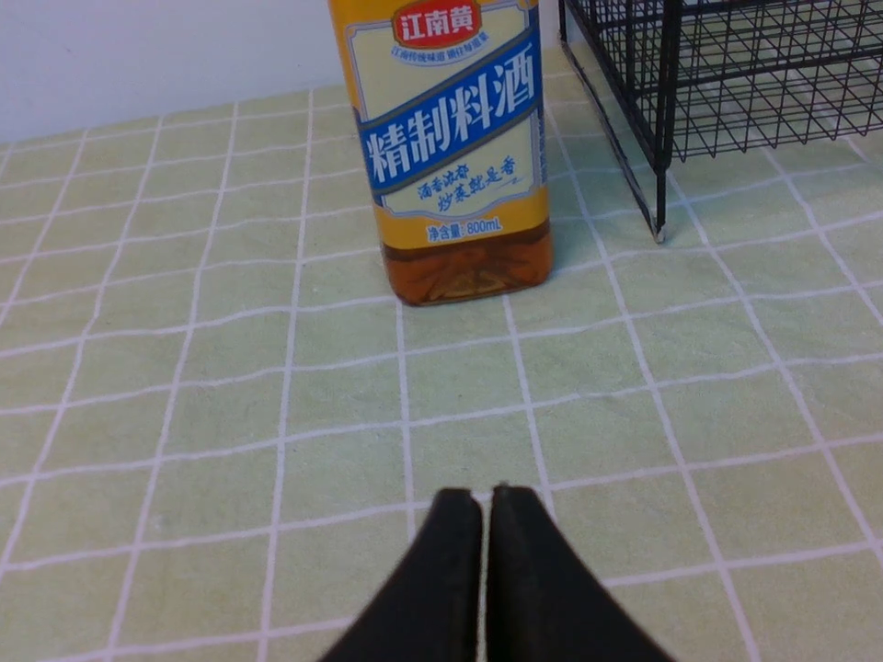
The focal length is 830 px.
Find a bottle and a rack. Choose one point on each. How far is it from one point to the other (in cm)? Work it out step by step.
Bottle: pixel (440, 56), depth ≈ 29.9 cm
Rack: pixel (722, 104), depth ≈ 46.9 cm
Difference in the image plane ≈ 15.6 cm
Depth difference = 46.9 − 29.9 = 17.0 cm
Straight-line distance = √(difference in the image plane² + depth difference²) = √(15.6² + 17.0²) = 23.1 cm
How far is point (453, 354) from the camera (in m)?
0.343
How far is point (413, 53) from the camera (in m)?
0.297
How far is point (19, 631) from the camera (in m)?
0.268
